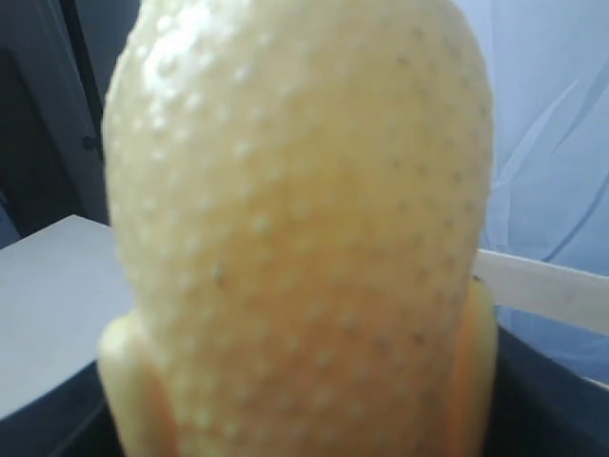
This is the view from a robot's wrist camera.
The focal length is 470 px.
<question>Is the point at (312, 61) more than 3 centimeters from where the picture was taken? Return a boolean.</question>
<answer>true</answer>
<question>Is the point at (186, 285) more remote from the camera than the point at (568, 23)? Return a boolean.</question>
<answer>false</answer>
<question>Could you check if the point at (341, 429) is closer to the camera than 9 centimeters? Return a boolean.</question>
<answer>true</answer>
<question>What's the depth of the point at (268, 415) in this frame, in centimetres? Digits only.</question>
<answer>6.1</answer>
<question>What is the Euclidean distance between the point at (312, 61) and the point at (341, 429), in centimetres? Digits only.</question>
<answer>4.8</answer>
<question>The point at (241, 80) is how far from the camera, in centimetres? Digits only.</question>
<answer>6.0</answer>
